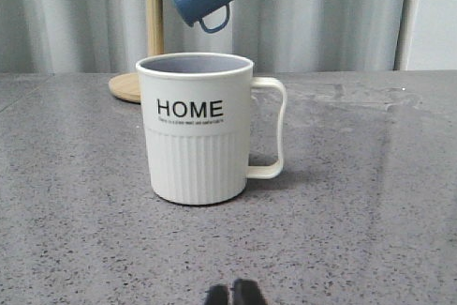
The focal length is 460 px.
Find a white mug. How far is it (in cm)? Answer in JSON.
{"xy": [196, 95], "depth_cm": 30.2}
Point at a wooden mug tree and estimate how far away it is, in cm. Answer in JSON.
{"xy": [124, 85], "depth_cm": 61.6}
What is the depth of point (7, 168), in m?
0.401
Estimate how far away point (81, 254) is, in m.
0.284
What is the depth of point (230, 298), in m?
0.196
